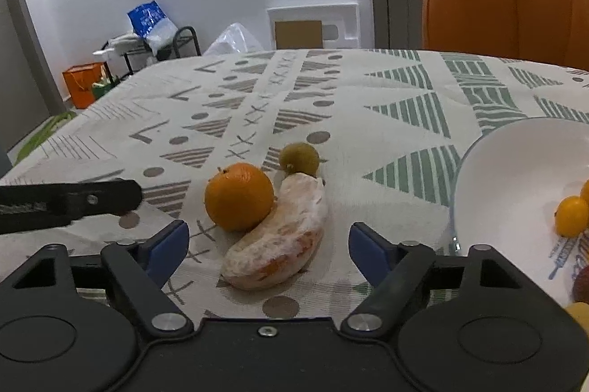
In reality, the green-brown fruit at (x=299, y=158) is 2.9 centimeters wide.
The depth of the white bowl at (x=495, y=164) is 17.0 centimeters.
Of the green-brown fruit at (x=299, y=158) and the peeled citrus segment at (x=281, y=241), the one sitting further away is the green-brown fruit.
